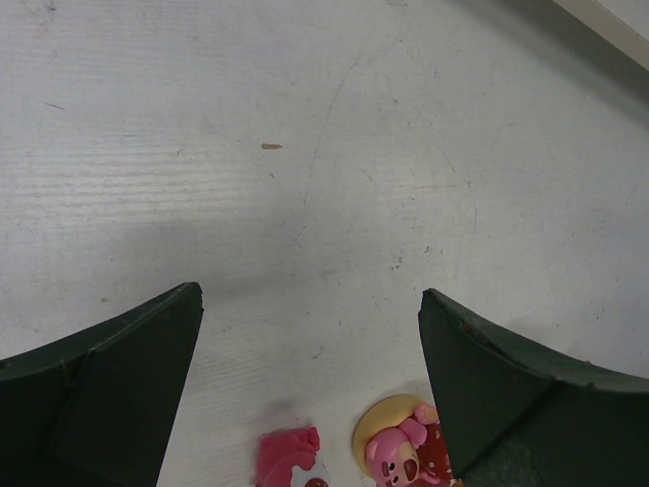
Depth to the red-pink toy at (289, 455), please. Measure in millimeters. 216 mm
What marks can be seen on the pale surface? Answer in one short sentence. The surface has thin scratches, small dark scuffs and a little brown chip.
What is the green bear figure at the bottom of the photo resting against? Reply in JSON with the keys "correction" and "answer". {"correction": "The bear figure is pink, not green.", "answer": "a tan, rounded piece"}
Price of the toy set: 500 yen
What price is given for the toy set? The toy set is priced at 500 yen.
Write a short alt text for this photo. Two dark gripper fingers above a scuffed pale surface, with small colourful toys at the bottom edge.
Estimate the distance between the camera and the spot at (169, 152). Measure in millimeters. 216 mm
